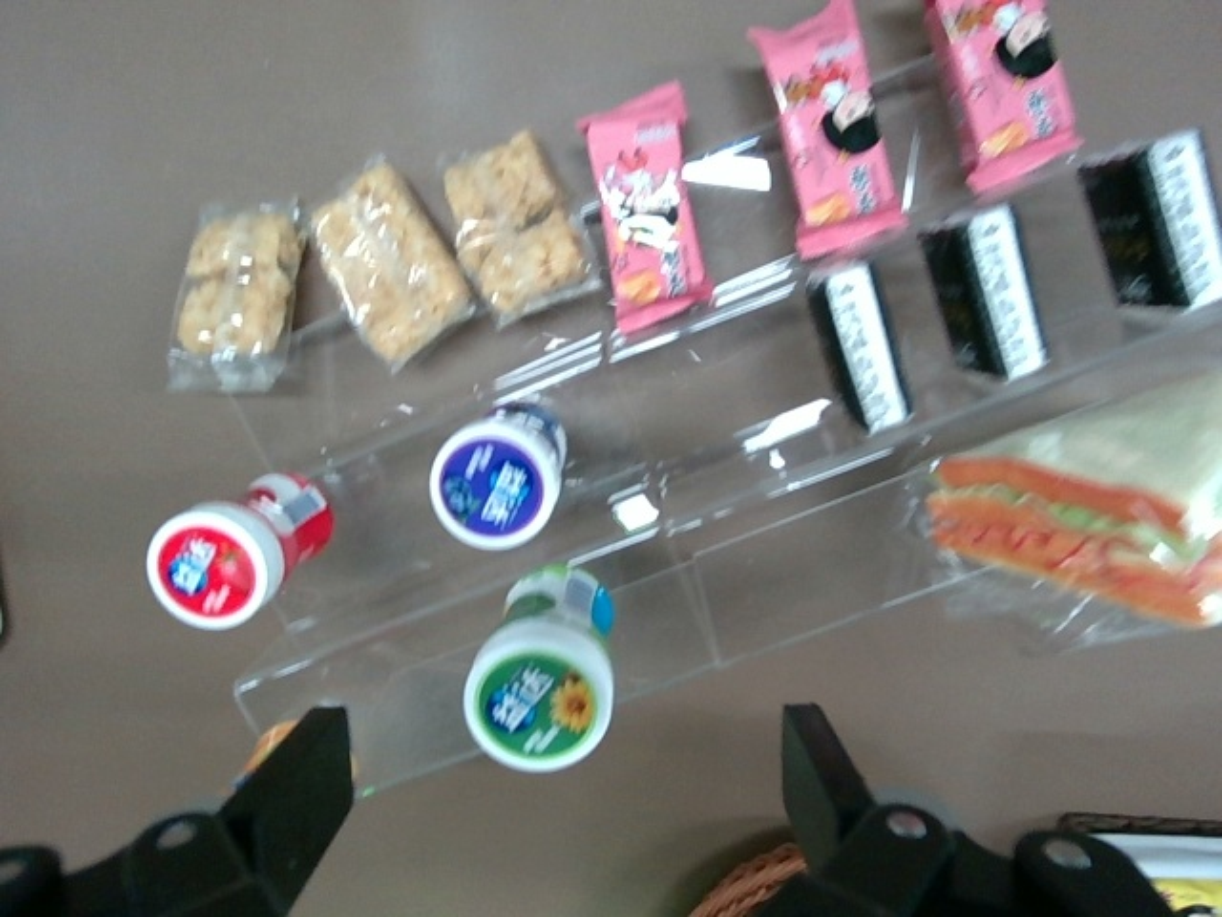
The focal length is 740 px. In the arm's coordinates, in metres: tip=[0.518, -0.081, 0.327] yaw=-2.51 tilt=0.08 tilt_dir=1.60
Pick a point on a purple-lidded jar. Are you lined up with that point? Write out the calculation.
Purple-lidded jar: at (497, 476)
Spot straight below the gripper: (629, 444)
Error right in the image ~ -0.049 m
Error up in the image ~ 0.016 m, ignoring height (the point only appears below the landing spot because of the viewpoint)
Image right, in the arm's axes = (cos(yaw), sin(yaw)) = (cos(-2.51), sin(-2.51)) = (-0.807, -0.590)
Image up, in the arm's axes = (-sin(yaw), cos(yaw)) = (0.590, -0.807)
Move = error right * image right + error up * image up = -0.049 * (-0.807, -0.590) + 0.016 * (0.590, -0.807) = (0.049, 0.016) m
Goal = tip + move = (0.518, -0.081) + (0.049, 0.016) = (0.567, -0.065) m
Length of the move = sqrt(0.049**2 + 0.016**2) = 0.052 m
Lined up (within 0.02 m)? 0.052 >= 0.02, so no
